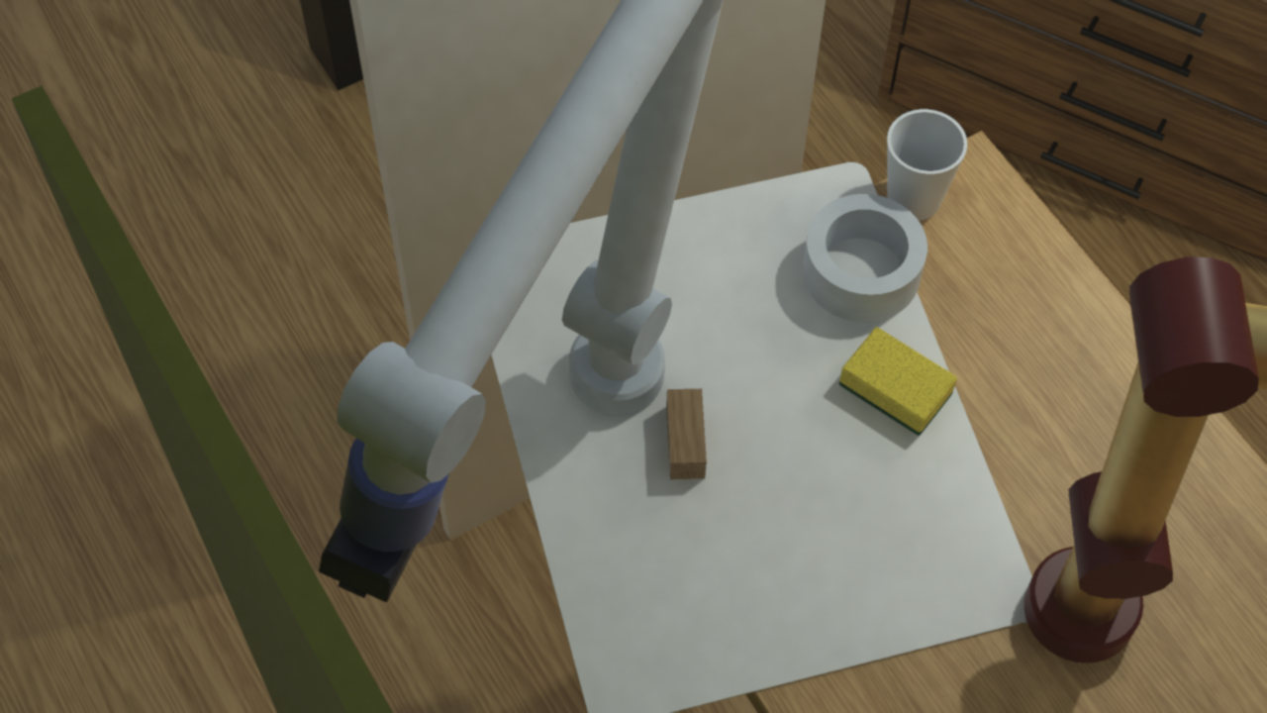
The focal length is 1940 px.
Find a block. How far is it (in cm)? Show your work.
Position in the image: (686, 434)
Opposite edges: (684, 389), (688, 478)
Apparent size = sqrt((688 - 684)**2 + (478 - 389)**2) = 89 px
Actual size ~ 8.0 cm
Distance = focal length * actual size / apparent size = 1940 * 8.0 / 89 = 174.4 cm
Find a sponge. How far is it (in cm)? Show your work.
Position in the image: (897, 380)
Opposite edges: (854, 353), (940, 408)
Apparent size = sqrt((940 - 854)**2 + (408 - 353)**2) = 102 px
Actual size ~ 9.1 cm
Distance = focal length * actual size / apparent size = 1940 * 9.1 / 102 = 173.1 cm
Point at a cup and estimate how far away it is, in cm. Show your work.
Position in the image: (923, 151)
Opposite edges: (897, 202), (941, 113)
Apparent size = sqrt((941 - 897)**2 + (202 - 113)**2) = 99 px
Actual size ~ 9.1 cm
Distance = focal length * actual size / apparent size = 1940 * 9.1 / 99 = 178.3 cm
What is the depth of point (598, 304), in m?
1.631
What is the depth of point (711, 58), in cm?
207.0
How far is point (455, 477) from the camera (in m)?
2.517
